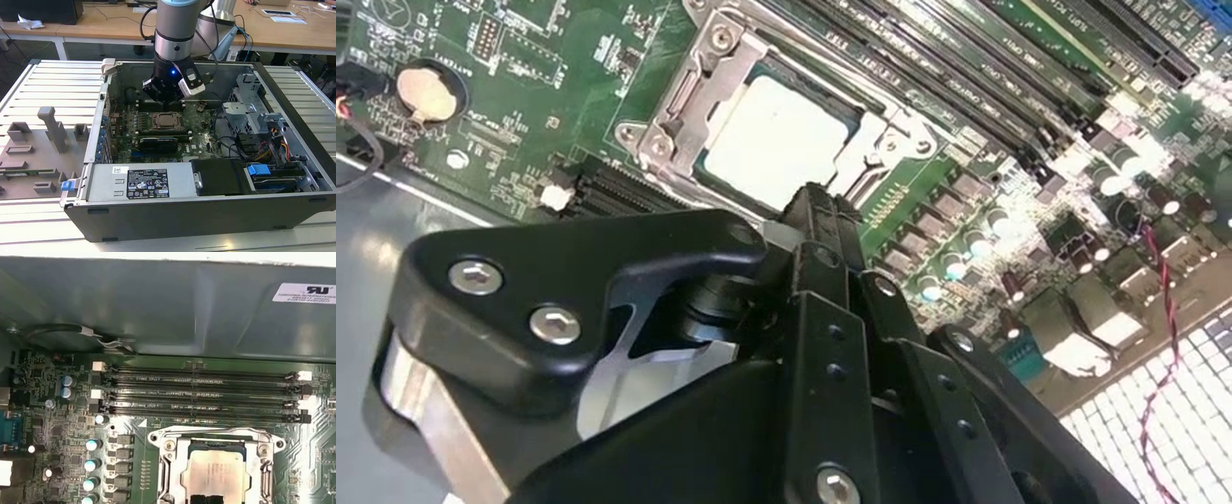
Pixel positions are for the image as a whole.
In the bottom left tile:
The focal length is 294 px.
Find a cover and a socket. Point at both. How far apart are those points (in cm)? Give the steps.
Cover: pixel (213, 437), depth: about 21.7 cm
Socket: pixel (266, 477), depth: about 21.1 cm
Difference across the image: about 4.7 cm
Depth difference = 21.7 - 21.1 = 0.6 cm
Total distance = sqrt(difference across the image^2 + depth difference^2) = sqrt(4.7^2 + 0.6^2) = 4.7 cm
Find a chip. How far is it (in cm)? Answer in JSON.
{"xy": [213, 474], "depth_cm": 21.0}
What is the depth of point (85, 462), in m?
0.22
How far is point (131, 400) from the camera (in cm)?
22.2
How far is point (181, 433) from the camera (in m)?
0.22
